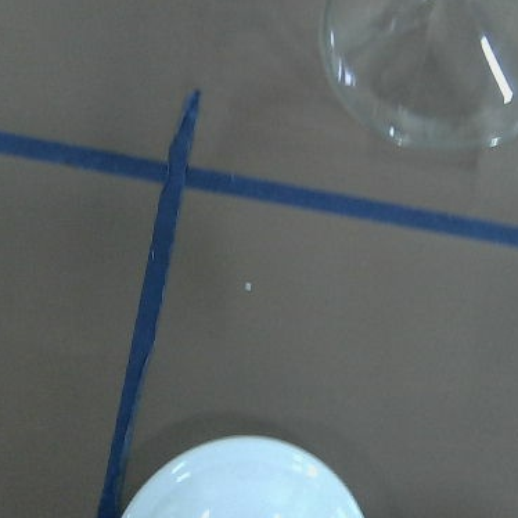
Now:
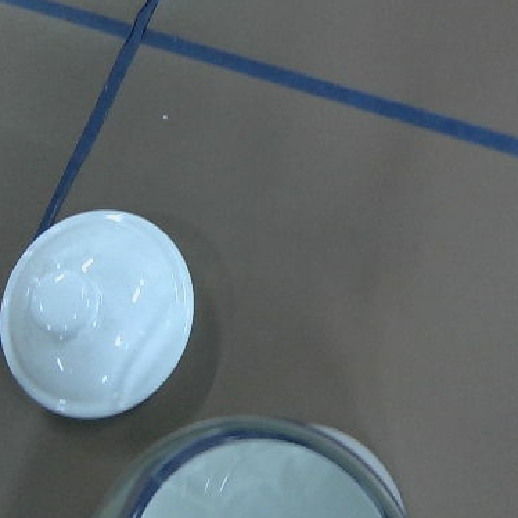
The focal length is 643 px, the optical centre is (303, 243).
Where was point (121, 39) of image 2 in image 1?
[158, 185]
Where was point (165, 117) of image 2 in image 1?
[249, 286]
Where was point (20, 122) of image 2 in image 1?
[29, 325]
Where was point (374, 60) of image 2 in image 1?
[490, 181]
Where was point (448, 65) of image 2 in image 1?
out of view
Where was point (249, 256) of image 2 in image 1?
[408, 450]
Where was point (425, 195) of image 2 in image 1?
out of view
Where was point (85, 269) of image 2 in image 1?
out of view
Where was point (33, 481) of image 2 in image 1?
out of view
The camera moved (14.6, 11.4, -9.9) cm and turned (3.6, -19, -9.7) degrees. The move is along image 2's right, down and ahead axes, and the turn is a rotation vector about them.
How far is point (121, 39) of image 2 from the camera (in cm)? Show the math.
Match in image 1: (158, 185)
Lens distortion: small
With the camera's turn undone = (158, 185) rotated by (-3.6, 19, 9.7) degrees = (381, 221)
Shift in x = 381 - 121 = 260 px
Pixels from centre = 381 - 303 = 78 px
Depth = (focal length * move right - pixels from centre * move ahead) / shift = (643 * 14.6 - 78 * (-9.9)) / 260 = (9387.8 - (-772.2)) / 260 = 10160 / 260 = 39.1 cm
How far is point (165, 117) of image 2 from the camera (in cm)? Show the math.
Match in image 1: (249, 286)
Lens distortion: small
With the camera's turn undone = (249, 286) rotated by (-3.6, 19, 9.7) degrees = (455, 337)
Shift in x = 455 - 165 = 290 px
Pixels from centre = 455 - 303 = 152 px
Depth = (focal length * move right - pixels from centre * move ahead) / shift = (643 * 14.6 - 152 * (-9.9)) / 290 = (9387.8 - (-1504.8)) / 290 = 10892.6 / 290 = 37.6 cm
